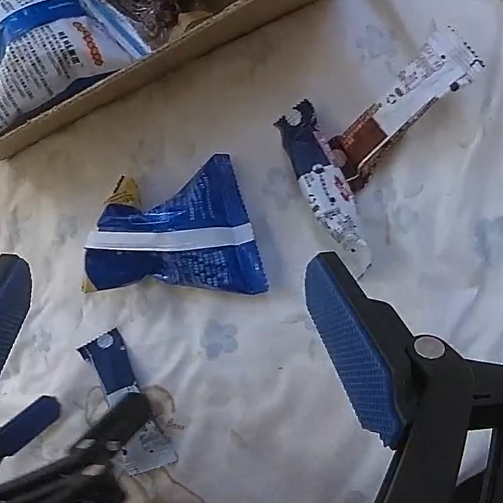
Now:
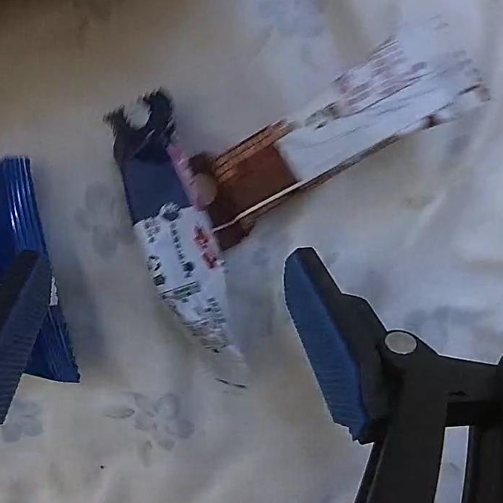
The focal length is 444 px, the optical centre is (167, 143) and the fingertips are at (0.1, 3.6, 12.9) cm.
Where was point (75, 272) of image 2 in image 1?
[264, 224]
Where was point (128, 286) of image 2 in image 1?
[298, 228]
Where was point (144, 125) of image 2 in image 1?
[298, 123]
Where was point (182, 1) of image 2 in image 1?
[310, 46]
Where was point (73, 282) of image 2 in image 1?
[263, 230]
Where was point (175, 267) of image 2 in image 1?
[324, 199]
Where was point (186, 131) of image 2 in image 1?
[323, 123]
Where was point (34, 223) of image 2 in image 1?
[237, 193]
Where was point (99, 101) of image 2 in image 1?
[268, 114]
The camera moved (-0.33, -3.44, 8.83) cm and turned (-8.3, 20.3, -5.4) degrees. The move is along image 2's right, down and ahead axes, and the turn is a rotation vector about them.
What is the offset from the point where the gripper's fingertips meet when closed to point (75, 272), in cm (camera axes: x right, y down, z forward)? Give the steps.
Same point in image 1: (264, 224)
Lens distortion: small
Without the rotation = (264, 224) rotated by (8.3, -20.3, 5.4) degrees = (100, 159)
Shift in y = 159 - 272 = -113 px
Pixels from centre = 159 - 143 = 16 px
Depth = (focal length * move down - pixels from centre * move ahead) / shift = (444 * (-3.44) - 16 * 8.83) / (-113) = (-1527.36 - 141.28) / (-113) = -1668.64 / (-113) = 14.8 cm
Right of the camera: about -3.2 cm
Down from the camera: about 4.5 cm
From the fingertips = (right, down, depth) - fingertips = (-3.2, 4.5, 14.8) - (0.1, 3.6, 12.9) = (-3.3, 0.9, 1.9) cm
Between the fingers? no
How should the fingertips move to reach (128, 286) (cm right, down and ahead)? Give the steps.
Same point in image 1: (298, 228)
Lens distortion: small
Without the rotation = (298, 228) rotated by (8.3, -20.3, 5.4) degrees = (131, 164)
Shift in y = 164 - 286 = -122 px
Pixels from centre = 164 - 143 = 21 px
Depth = (focal length * move down - pixels from centre * move ahead) / shift = (444 * (-3.44) - 21 * 8.83) / (-122) = (-1527.36 - 185.43) / (-122) = -1712.79 / (-122) = 14.0 cm
Right of the camera: about -1.3 cm
Down from the camera: about 4.7 cm
From the fingertips = (right, down, depth) - fingertips = (-1.3, 4.7, 14.0) - (0.1, 3.6, 12.9) = (-1.4, 1.1, 1.1) cm
Between the fingers? maybe
